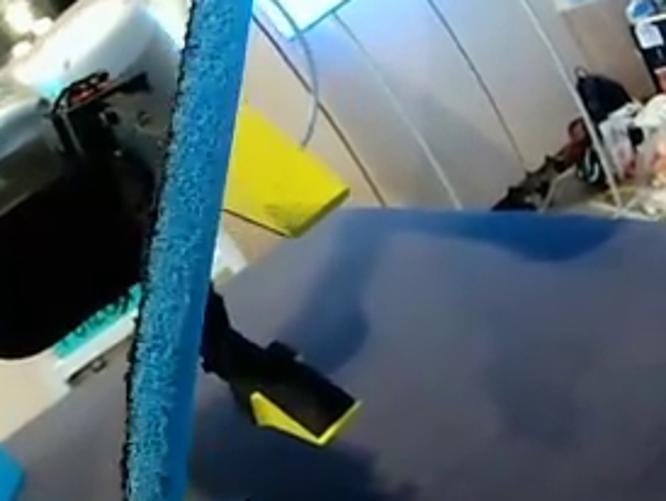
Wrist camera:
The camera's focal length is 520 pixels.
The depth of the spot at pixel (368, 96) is 85.4 inches.
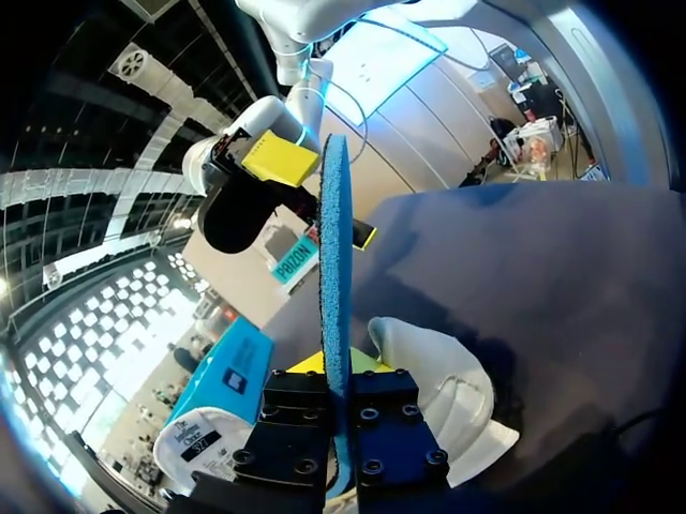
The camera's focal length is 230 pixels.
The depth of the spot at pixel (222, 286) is 95.7 inches.
